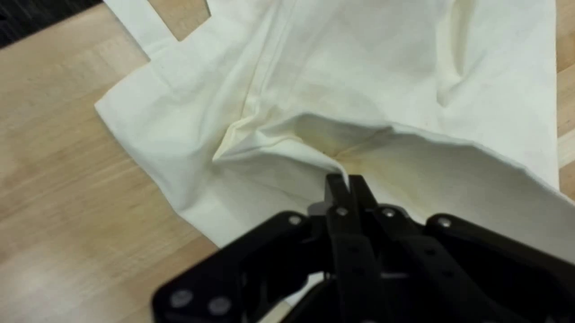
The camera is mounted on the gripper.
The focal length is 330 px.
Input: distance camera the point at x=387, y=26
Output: I'd say 25.8 cm.
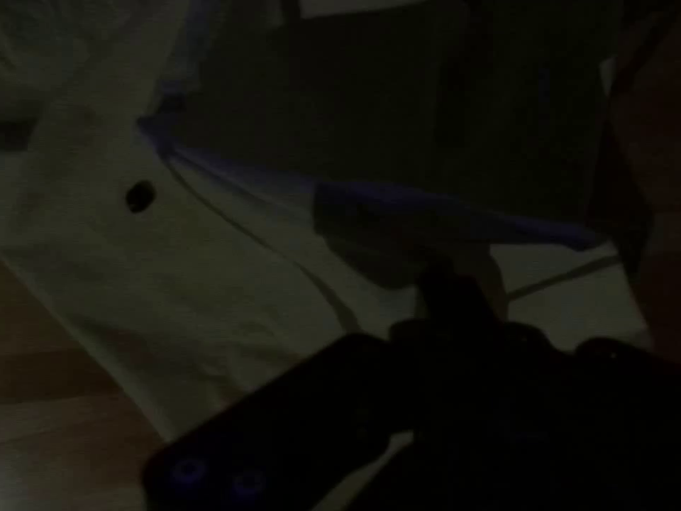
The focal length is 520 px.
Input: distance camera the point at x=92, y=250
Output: I'd say 25.9 cm.
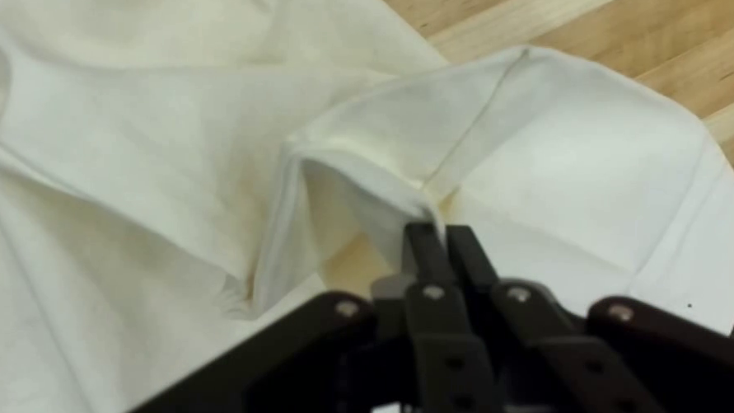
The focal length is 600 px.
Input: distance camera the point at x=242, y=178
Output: I'd say 24.9 cm.
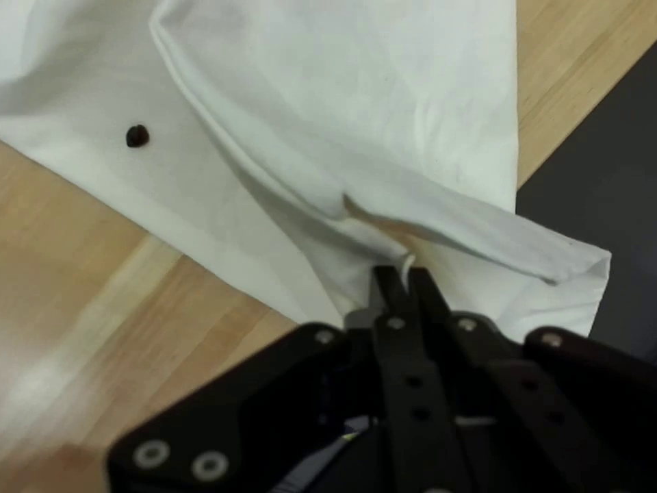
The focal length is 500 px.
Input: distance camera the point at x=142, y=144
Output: I'd say 30.1 cm.
